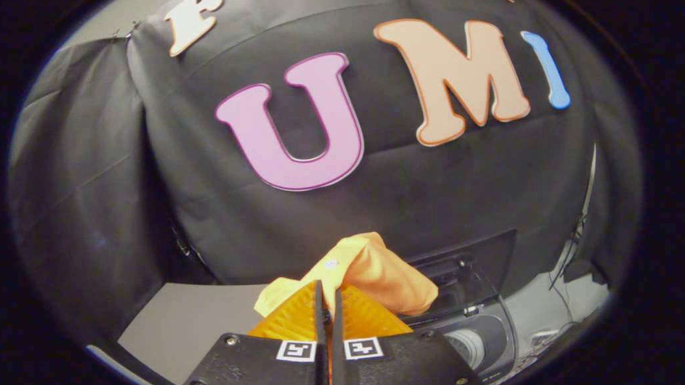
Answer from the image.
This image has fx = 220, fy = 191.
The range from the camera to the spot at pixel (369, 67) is three hundred ninety-one millimetres.
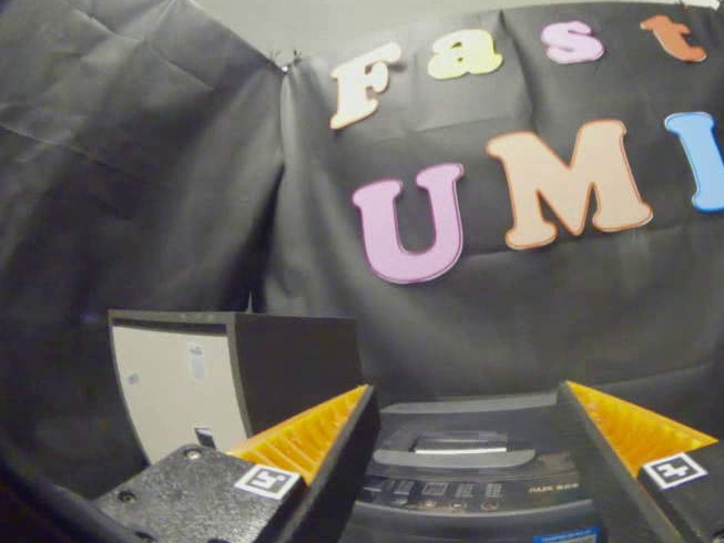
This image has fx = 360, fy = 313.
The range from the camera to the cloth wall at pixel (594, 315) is seven hundred seventy-six millimetres.
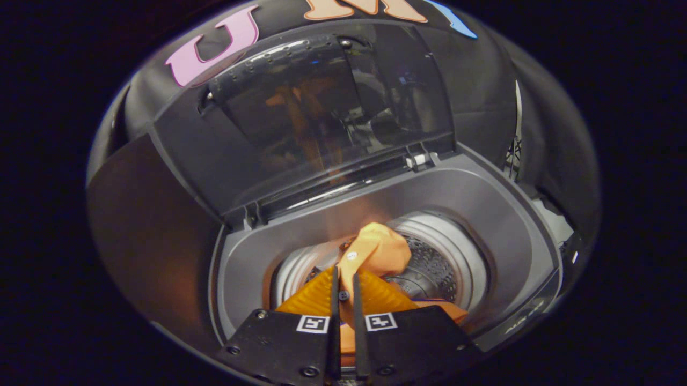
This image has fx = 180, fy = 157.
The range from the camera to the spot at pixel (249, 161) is two hundred forty-six millimetres.
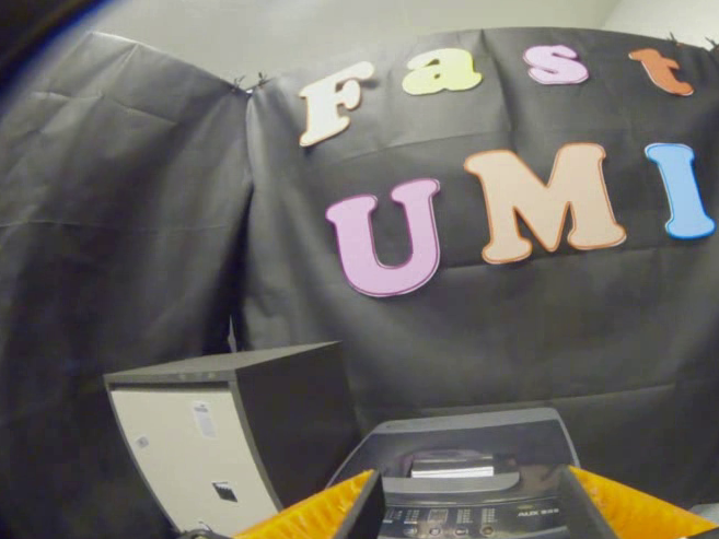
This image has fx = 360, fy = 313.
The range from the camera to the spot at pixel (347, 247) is one thousand seventy-six millimetres.
